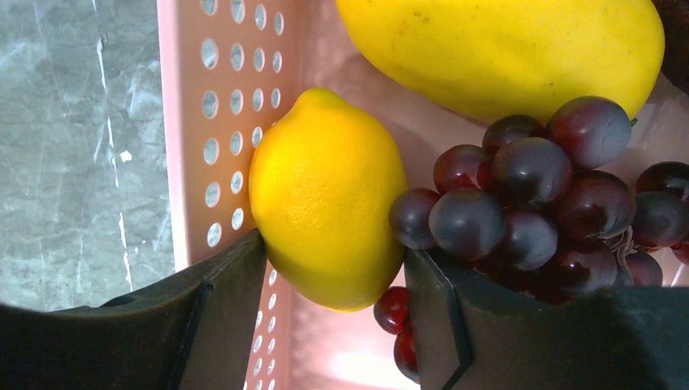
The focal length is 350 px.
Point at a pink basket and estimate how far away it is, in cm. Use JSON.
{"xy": [249, 50], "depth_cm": 12.1}
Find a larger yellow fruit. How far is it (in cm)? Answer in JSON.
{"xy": [326, 172], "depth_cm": 11.9}
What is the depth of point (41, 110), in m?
0.204
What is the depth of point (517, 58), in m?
0.104
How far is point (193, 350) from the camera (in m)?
0.078
